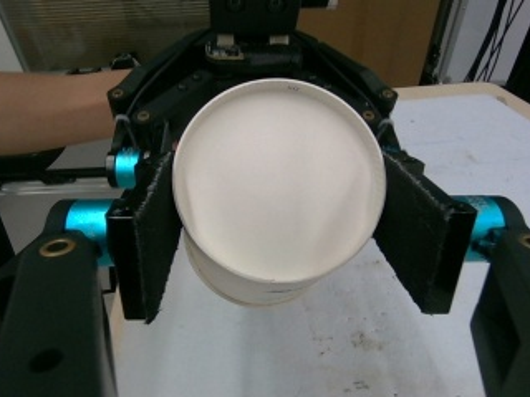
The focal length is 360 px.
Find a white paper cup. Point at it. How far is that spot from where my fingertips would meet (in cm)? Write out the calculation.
Where the fingertips would meet: pixel (274, 219), depth ≈ 11.2 cm
White paper cup: pixel (279, 176), depth ≈ 9.2 cm
Forward = object depth - fingertip depth = 9.2 - 11.2 = -2.0 cm
Right of the fingertips ≈ 0.0 cm
Down from the fingertips ≈ -1.2 cm
Total distance = sqrt(forward^2 + right^2 + down^2) = sqrt((-2.0)^2 + 0.0^2 + (-1.2)^2) = 2.3 cm
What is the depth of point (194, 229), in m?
0.09
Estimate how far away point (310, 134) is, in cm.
9.4
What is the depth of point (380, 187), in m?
0.09
